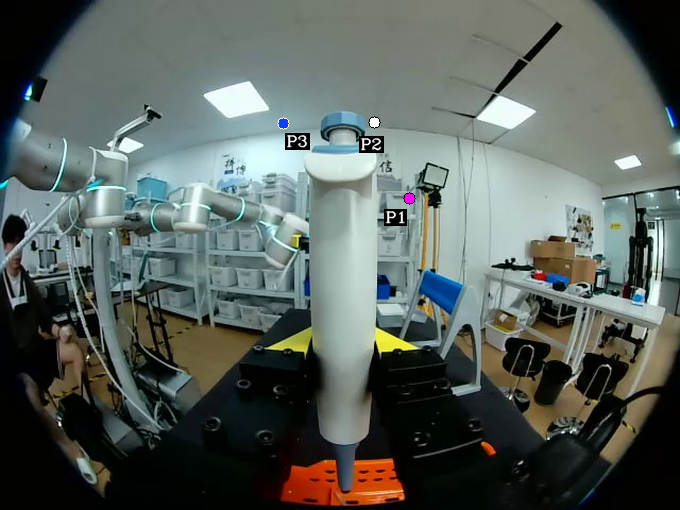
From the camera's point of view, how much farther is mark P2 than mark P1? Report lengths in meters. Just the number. 0.42
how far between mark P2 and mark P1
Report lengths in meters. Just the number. 1.23
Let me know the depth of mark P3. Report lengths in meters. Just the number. 2.58
